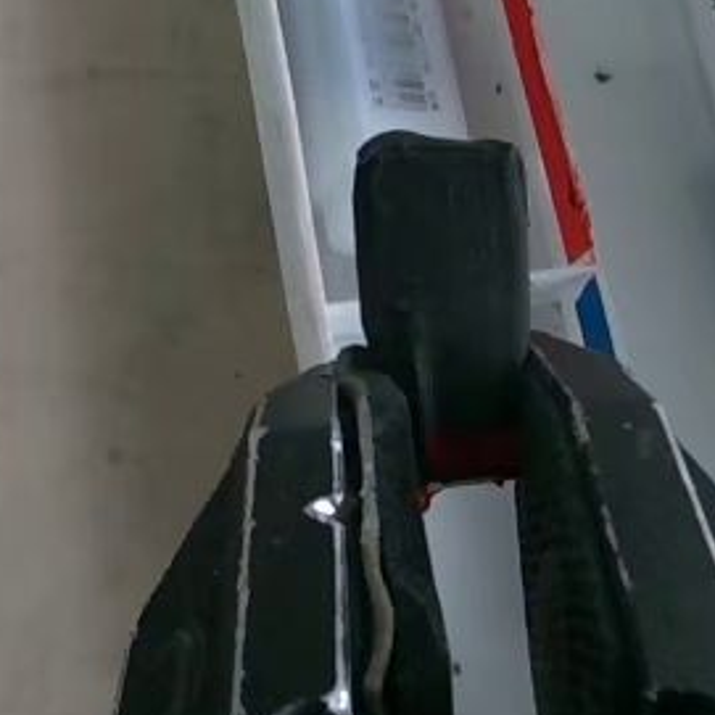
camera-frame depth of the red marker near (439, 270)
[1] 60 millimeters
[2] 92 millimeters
2
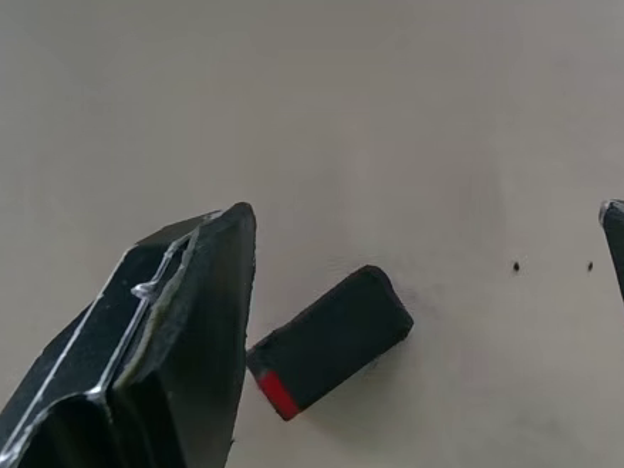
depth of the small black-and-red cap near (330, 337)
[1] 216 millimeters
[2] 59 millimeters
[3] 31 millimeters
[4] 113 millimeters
4
